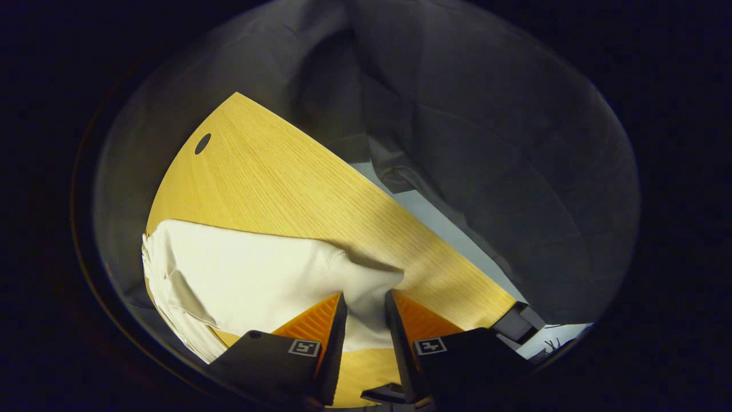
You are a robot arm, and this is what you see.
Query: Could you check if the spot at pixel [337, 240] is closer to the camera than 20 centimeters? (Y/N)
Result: Y
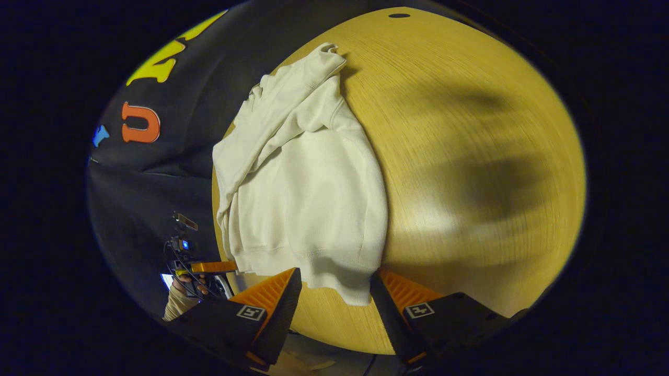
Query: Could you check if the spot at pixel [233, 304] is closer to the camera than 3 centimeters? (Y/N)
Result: N
